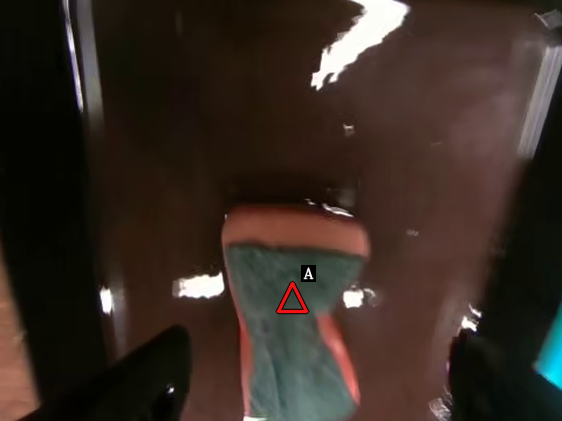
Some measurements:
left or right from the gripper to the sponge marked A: Left
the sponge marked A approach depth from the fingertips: 4.1cm
